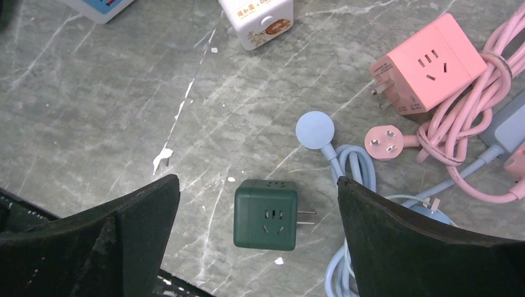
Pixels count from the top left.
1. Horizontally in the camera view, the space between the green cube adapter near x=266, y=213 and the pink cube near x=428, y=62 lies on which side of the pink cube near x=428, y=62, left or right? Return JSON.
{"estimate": "left"}
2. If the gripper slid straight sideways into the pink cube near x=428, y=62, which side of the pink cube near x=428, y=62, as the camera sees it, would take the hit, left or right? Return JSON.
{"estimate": "left"}
